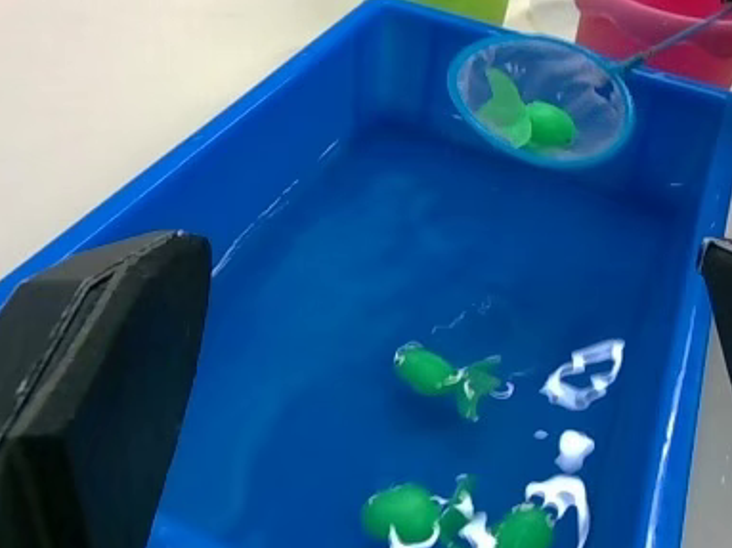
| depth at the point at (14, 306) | 0.073m |
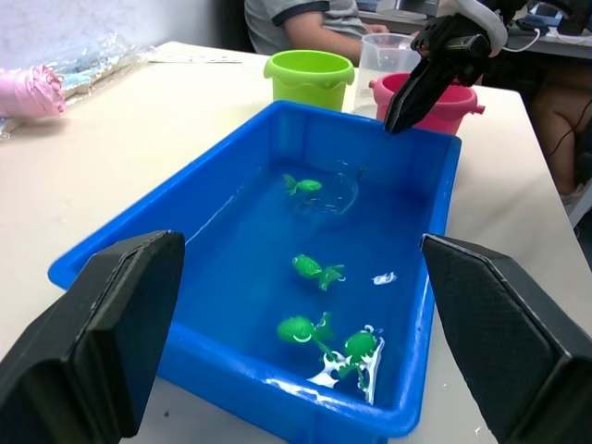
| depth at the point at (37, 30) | 0.631m |
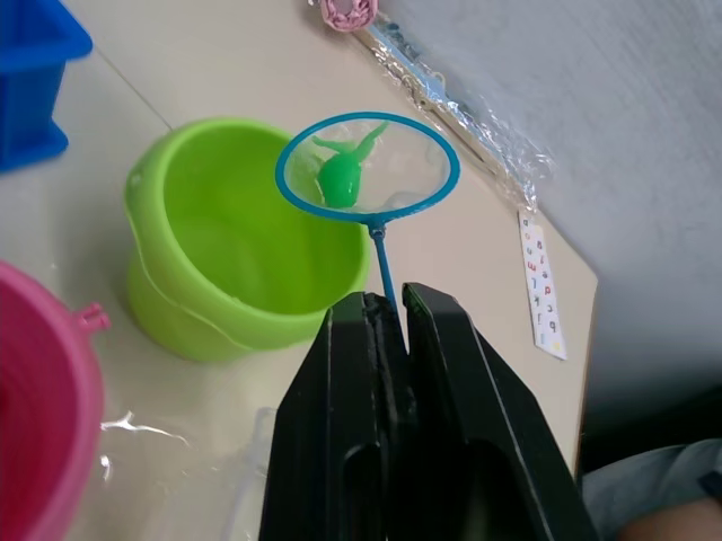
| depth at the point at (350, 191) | 0.186m |
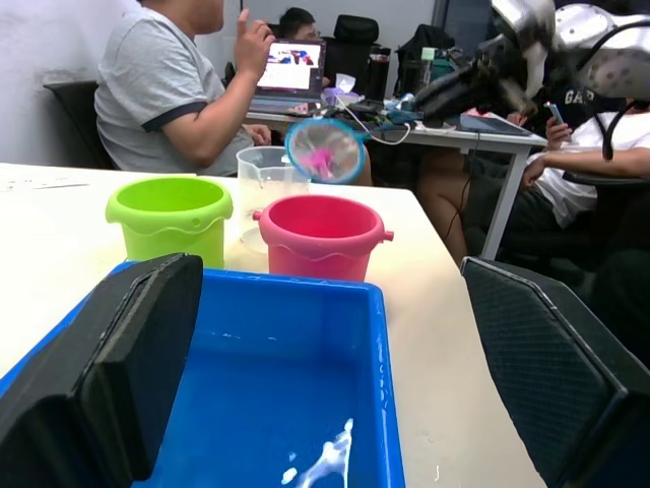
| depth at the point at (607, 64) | 0.346m |
